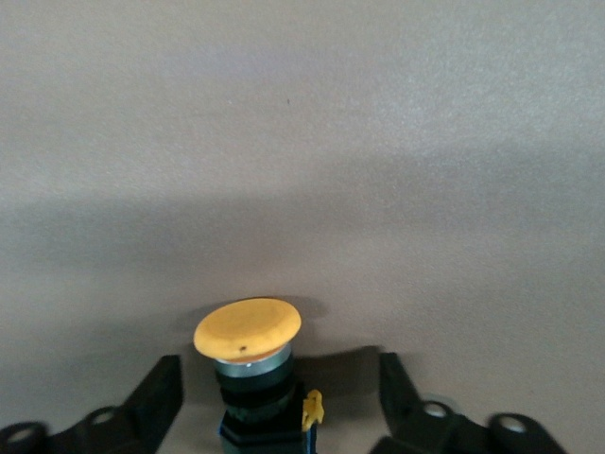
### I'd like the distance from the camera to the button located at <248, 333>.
I'd say 13 cm.

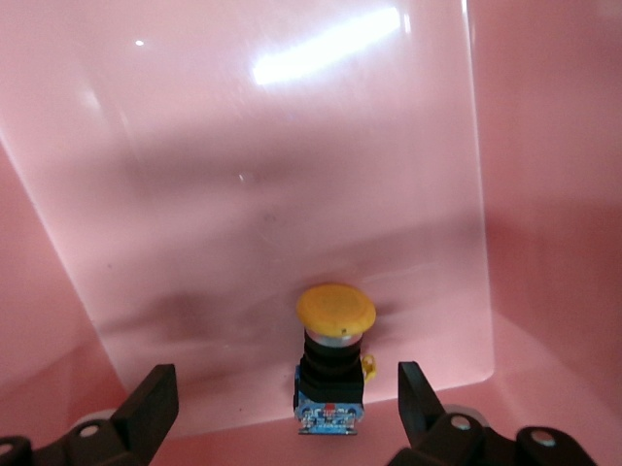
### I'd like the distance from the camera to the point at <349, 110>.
I'd say 18 cm.

